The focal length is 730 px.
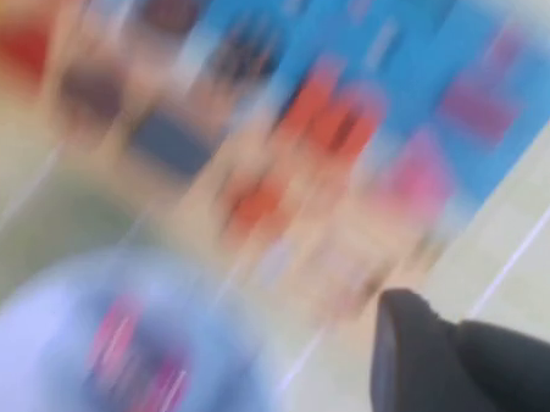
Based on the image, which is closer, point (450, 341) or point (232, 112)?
point (450, 341)

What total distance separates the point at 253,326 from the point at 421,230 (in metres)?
0.09

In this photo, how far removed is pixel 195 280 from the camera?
330 mm

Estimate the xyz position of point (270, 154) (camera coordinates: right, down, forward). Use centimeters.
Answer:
(-0.2, -2.3, 33.2)

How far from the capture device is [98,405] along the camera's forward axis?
0.32m

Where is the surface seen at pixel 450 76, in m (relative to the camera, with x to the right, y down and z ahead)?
(0.080, -0.059, 0.344)

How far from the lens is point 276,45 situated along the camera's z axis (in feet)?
1.10

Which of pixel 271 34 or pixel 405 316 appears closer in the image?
pixel 405 316

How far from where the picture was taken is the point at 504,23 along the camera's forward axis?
1.150 feet

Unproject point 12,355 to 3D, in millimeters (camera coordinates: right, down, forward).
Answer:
(-108, 62, 298)

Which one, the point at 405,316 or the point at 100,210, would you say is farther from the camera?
the point at 100,210

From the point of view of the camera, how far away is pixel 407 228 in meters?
0.34

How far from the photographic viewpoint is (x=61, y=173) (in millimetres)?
325

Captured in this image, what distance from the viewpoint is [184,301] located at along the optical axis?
0.997ft

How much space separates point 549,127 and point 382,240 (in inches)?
3.72

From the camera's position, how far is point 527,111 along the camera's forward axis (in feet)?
1.14

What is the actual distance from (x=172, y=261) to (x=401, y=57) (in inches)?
5.50

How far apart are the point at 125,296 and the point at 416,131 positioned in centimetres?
15.0

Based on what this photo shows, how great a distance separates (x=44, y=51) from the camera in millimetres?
321

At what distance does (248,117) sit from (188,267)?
2.88 inches

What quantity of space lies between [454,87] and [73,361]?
21.0 cm
